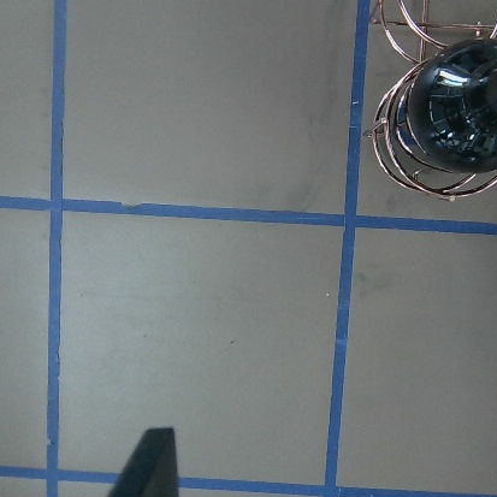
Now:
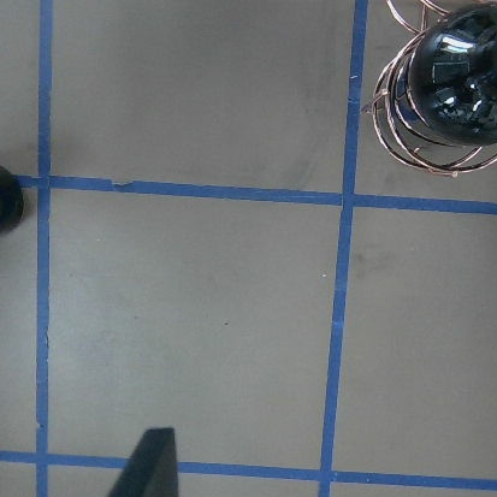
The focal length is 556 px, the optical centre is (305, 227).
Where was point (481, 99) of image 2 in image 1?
[475, 131]
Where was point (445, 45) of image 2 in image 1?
[442, 78]
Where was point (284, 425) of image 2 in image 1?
[289, 441]
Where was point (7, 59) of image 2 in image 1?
[22, 87]
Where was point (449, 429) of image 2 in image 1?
[451, 444]
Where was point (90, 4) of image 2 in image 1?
[102, 34]
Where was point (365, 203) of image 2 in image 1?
[367, 224]
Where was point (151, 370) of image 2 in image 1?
[159, 387]
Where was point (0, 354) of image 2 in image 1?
[12, 372]
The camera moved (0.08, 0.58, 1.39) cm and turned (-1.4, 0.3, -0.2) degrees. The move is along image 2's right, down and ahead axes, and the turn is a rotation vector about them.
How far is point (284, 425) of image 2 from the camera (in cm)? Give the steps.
In image 1: (289, 441)
Lens distortion: small
Without the rotation = (289, 441) rotated by (1.4, -0.3, 0.2) degrees = (286, 426)
Shift in x = 286 - 284 = 2 px, too small to triangulate
Estimated depth ~ 47.6 cm
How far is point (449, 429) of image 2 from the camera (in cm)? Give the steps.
In image 1: (451, 444)
Lens distortion: small
Without the rotation = (451, 444) rotated by (1.4, -0.3, 0.2) degrees = (446, 429)
Shift in x = 446 - 449 = -3 px, too small to triangulate
Estimated depth ~ 47.6 cm
